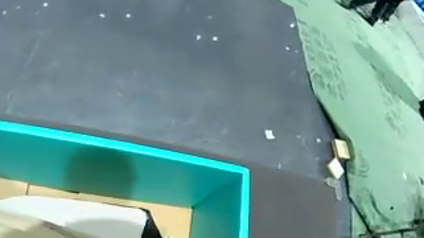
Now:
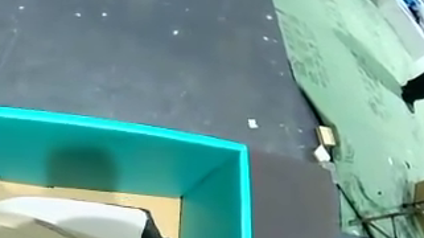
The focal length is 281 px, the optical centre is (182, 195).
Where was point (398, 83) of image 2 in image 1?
[416, 98]
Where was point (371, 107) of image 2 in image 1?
[389, 122]
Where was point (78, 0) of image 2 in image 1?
[102, 4]
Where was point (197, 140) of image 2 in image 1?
[206, 162]
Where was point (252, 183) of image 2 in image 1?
[260, 197]
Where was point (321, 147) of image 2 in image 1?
[335, 160]
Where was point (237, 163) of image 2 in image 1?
[240, 185]
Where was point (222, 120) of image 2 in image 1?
[239, 130]
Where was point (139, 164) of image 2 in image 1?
[155, 179]
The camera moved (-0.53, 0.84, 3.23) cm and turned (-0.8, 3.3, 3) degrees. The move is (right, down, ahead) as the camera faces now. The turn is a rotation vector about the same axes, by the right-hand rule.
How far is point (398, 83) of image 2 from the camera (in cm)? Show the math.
Match in image 1: (416, 98)
Lens distortion: too large to triangulate
Depth by eye ~ 245.6 cm
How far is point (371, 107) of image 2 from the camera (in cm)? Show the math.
Match in image 1: (389, 122)
Lens distortion: too large to triangulate
Depth by eye ~ 195.2 cm
